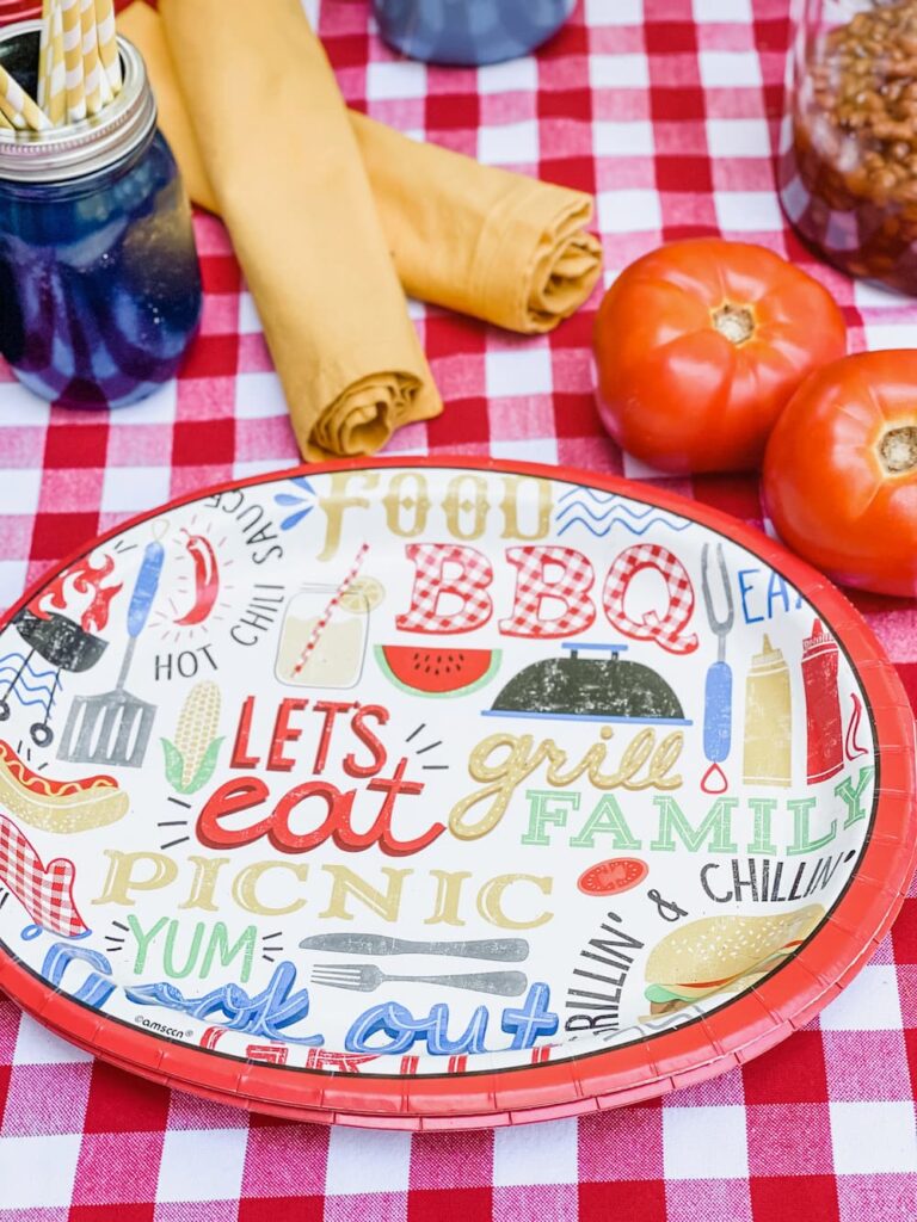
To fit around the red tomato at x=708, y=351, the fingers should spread 8.9 centimeters.
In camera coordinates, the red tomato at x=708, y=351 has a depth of 73.5 centimeters.
